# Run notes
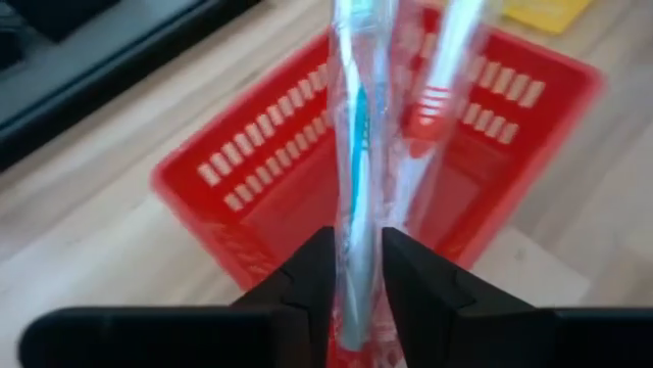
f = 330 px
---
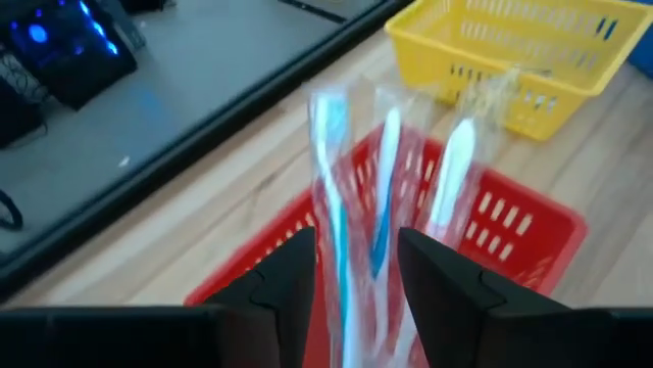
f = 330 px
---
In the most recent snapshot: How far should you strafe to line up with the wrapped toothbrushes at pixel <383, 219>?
That's 1.7cm to the right.
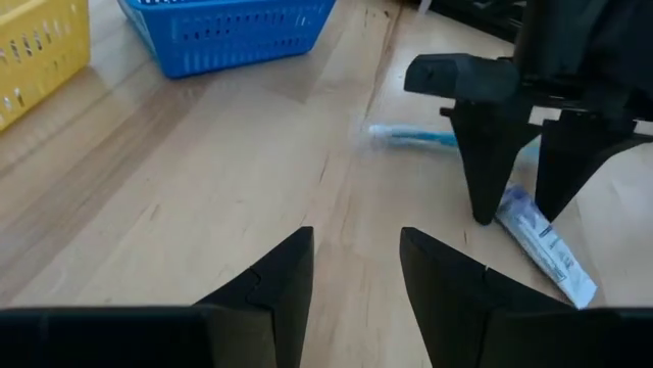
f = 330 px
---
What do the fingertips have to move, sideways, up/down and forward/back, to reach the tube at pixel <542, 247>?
Travel 12.6cm to the right, 5.3cm down and 8.8cm forward.
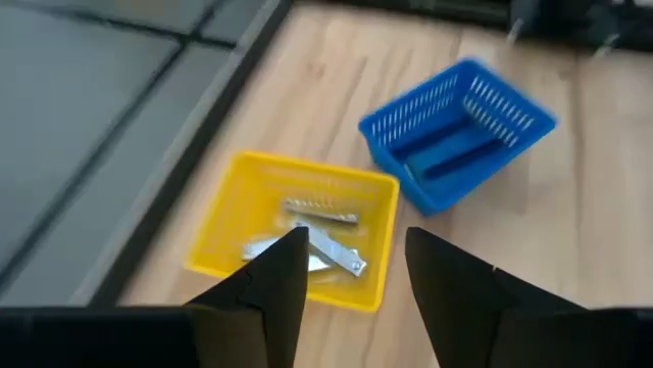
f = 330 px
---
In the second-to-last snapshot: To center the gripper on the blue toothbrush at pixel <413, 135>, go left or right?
Right.
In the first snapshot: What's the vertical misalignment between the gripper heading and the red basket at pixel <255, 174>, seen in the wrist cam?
It's 0.4cm up.
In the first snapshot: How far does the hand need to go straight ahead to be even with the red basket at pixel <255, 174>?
6.2cm or so.
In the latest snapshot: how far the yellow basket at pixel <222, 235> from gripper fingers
I estimate 19.6cm.
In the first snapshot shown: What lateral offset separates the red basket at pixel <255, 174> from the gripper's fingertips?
It comes to 4.8cm to the left.
